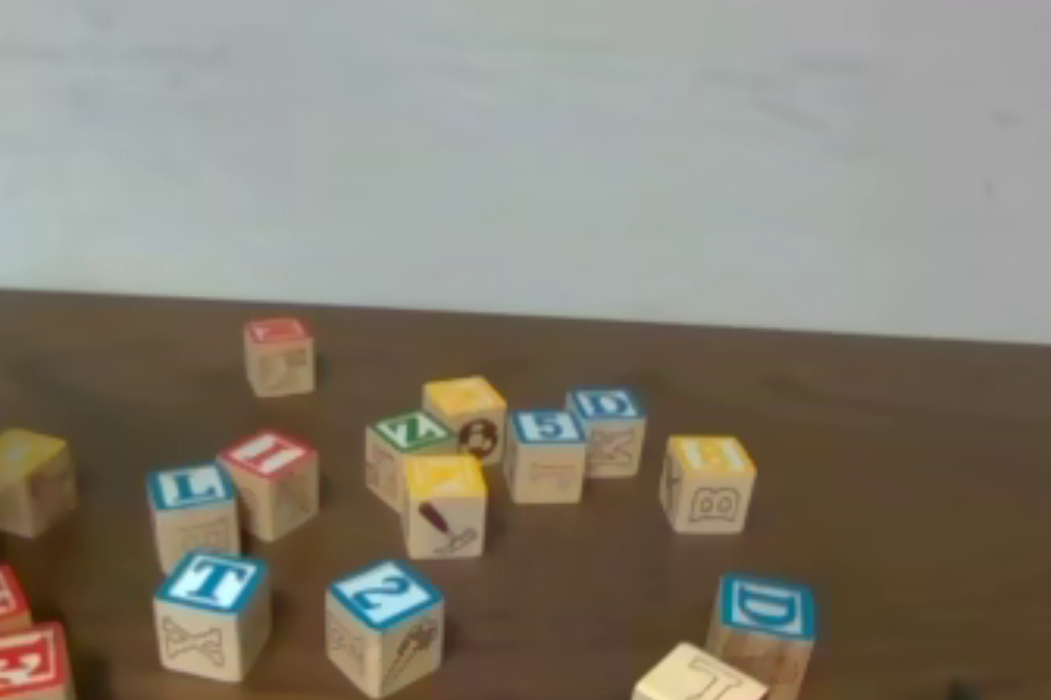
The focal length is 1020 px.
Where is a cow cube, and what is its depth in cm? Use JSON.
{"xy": [214, 601], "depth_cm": 33.0}
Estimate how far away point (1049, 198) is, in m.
0.566
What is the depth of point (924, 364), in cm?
57.9
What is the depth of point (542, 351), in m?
0.573
